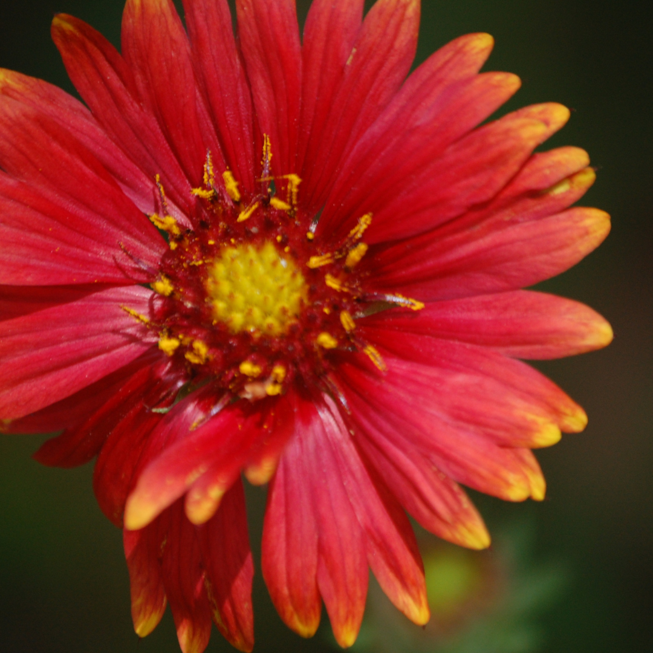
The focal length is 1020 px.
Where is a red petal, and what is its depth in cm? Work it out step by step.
Pixel: (508, 324)
Edges: (367, 318), (610, 329)
Span in pixels = √((610 - 367)² + (329 - 318)²) = 243 px
True span ≈ 2.2 cm
Depth = focal length · true span / span in pixels = 1020 · 2.2 / 243 = 9.2 cm
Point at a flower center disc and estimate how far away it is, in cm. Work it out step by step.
Pixel: (256, 289)
Edges: (210, 268), (300, 310)
Span in pixels = √((300 - 210)² + (310 - 268)²) = 99 px
True span ≈ 1.0 cm
Depth = focal length · true span / span in pixels = 1020 · 1.0 / 99 = 10.3 cm
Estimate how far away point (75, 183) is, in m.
0.101
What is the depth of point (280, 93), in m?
0.101
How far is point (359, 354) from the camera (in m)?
0.103
